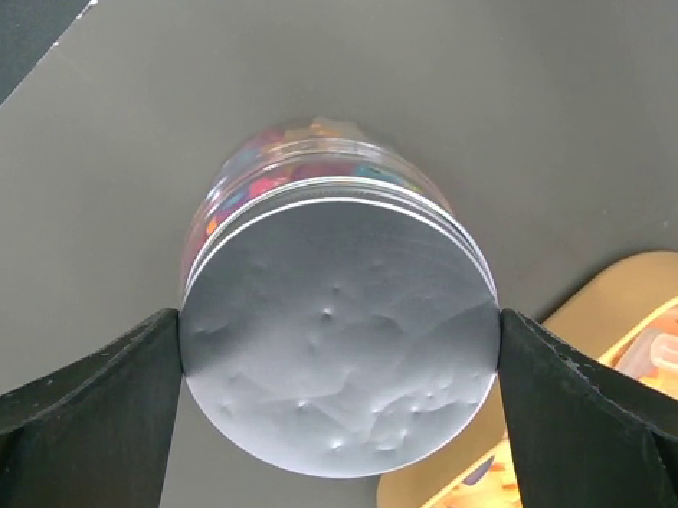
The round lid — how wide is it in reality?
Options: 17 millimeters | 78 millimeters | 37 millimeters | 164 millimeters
78 millimeters
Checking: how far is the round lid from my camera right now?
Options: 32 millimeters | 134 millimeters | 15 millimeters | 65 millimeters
134 millimeters
